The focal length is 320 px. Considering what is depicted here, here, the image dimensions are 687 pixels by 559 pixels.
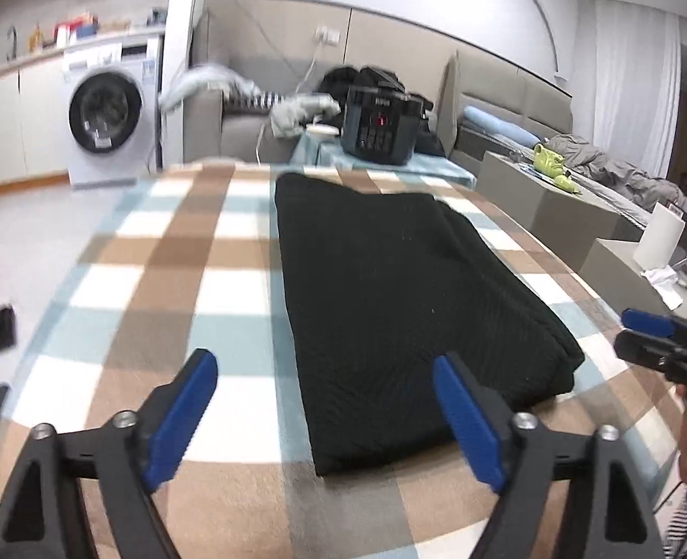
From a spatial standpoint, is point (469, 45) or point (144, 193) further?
point (469, 45)

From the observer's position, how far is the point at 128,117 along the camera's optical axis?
152.3 cm

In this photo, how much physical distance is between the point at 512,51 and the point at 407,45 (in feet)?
4.162

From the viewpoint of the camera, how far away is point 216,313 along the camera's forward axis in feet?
0.913

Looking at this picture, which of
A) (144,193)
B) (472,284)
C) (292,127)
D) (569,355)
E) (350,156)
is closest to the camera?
(569,355)

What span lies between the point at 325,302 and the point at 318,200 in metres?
0.198

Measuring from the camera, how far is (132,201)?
426 mm

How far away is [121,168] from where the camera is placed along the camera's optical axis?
172.5 centimetres

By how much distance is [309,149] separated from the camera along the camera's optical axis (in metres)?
1.402

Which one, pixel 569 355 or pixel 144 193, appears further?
pixel 144 193

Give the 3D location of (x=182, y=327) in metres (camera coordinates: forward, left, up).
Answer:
(0.254, 0.139, -0.042)

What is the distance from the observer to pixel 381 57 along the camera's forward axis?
2.142 metres

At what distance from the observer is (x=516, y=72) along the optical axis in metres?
2.450

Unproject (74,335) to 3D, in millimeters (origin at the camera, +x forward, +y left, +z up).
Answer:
(211, 238, -53)

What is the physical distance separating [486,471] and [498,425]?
1.3 centimetres

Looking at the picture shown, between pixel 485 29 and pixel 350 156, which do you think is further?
pixel 485 29

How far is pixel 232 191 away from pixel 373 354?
0.392 meters

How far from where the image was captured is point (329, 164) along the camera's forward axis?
1186mm

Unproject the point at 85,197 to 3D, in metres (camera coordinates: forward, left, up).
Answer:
(1.603, 1.714, 0.541)

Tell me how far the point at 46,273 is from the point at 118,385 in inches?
56.21

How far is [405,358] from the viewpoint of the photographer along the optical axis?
237 mm

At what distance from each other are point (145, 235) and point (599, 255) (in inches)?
30.46

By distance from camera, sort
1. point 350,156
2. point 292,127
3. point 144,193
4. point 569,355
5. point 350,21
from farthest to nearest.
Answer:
point 350,21
point 292,127
point 350,156
point 144,193
point 569,355
